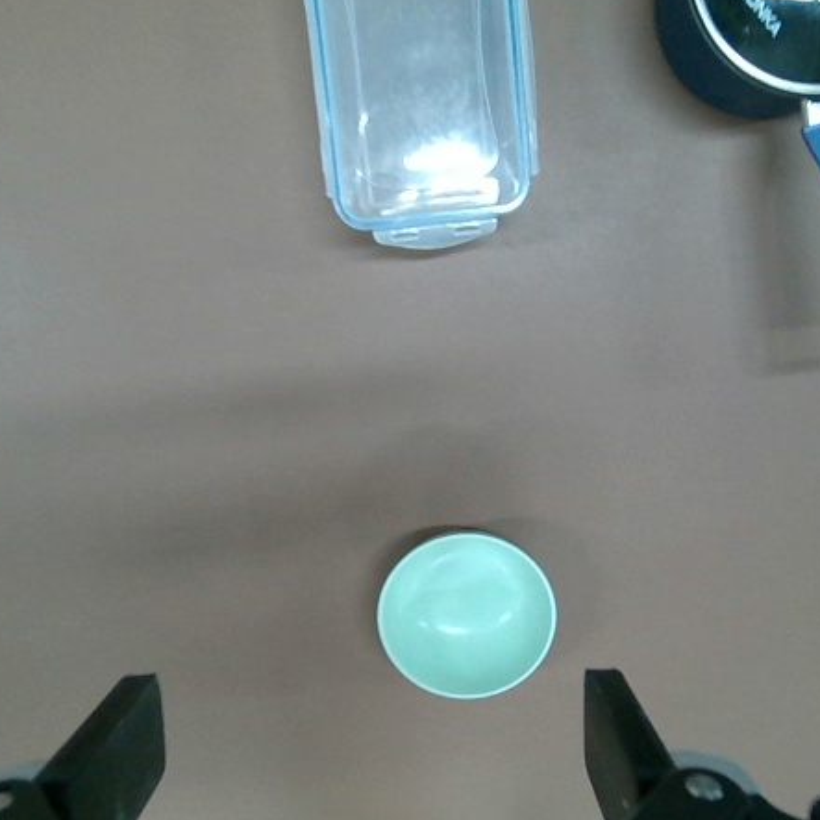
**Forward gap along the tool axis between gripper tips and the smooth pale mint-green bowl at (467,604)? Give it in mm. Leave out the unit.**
414

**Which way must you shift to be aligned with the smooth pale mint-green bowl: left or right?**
right

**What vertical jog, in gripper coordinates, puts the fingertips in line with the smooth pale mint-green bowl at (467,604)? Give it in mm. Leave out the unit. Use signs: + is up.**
-139

